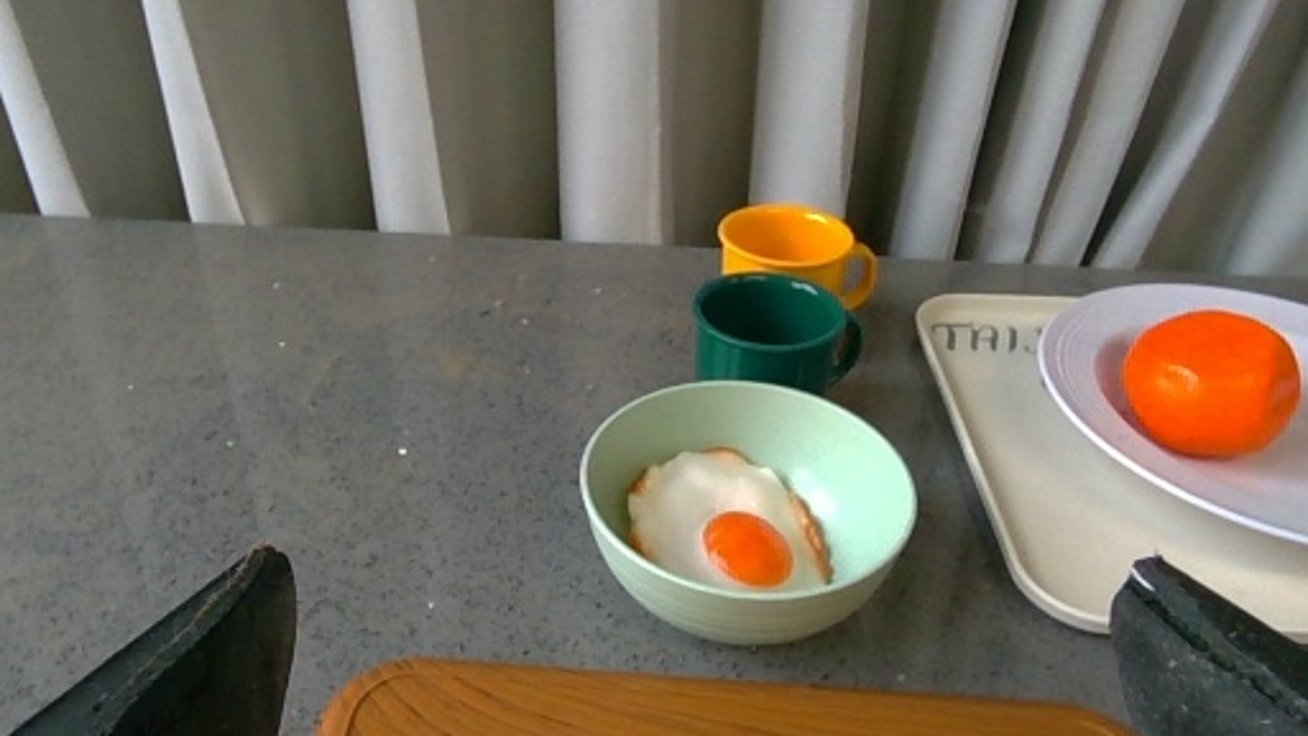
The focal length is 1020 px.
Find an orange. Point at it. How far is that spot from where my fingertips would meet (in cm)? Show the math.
Where the fingertips would meet: pixel (692, 584), depth ≈ 10.2 cm
Orange: pixel (1209, 379), depth ≈ 47.2 cm
Ahead = object depth − fingertip depth = 47.2 − 10.2 = 37.0 cm
Right of the fingertips ≈ 27.4 cm
Down from the fingertips ≈ -1.7 cm
Straight-line distance = √(ahead² + right² + down²) = √(37.0² + 27.4² + (-1.7)²) = 46.1 cm
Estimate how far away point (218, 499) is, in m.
0.466
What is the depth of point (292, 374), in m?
0.558
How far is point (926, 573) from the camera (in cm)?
43.0
